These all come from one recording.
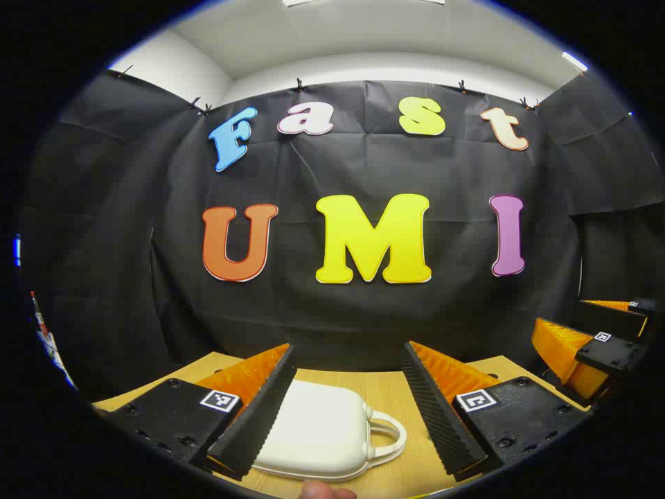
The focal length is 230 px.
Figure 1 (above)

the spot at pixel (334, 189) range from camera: 69.3 cm.
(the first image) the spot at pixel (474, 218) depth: 63.0 cm.
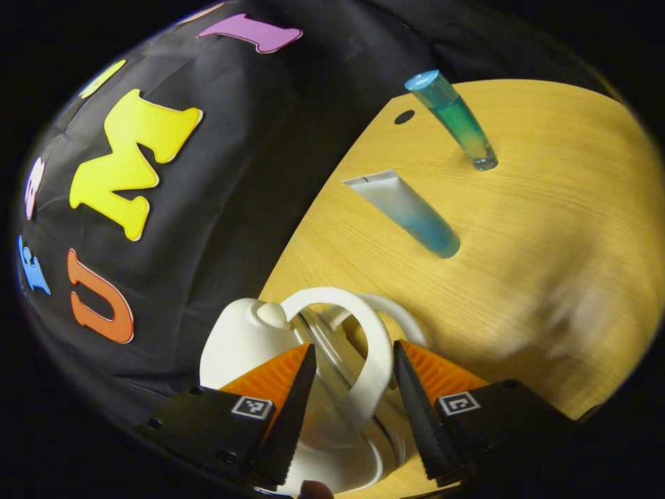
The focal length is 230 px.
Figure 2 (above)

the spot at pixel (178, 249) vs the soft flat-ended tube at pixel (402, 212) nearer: The soft flat-ended tube at pixel (402, 212).
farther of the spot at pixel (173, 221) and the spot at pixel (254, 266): The spot at pixel (254, 266).
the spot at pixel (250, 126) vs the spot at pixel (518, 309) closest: The spot at pixel (518, 309).
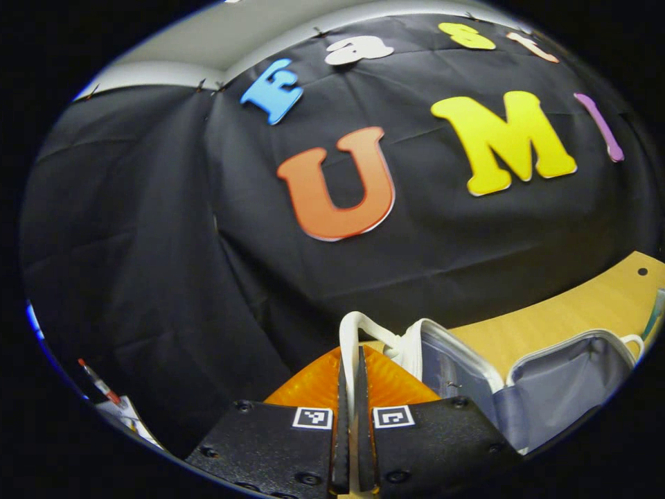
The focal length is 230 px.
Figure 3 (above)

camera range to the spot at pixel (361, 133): 49.6 cm.
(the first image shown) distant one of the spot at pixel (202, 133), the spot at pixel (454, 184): The spot at pixel (202, 133).
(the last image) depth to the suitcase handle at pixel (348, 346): 12.1 cm.
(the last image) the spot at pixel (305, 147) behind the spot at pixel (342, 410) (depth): 48.9 cm.
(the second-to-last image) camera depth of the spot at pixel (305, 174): 52.8 cm.
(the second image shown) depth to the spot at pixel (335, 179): 46.8 cm.
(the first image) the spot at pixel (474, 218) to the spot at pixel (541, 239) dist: 34.8 cm.
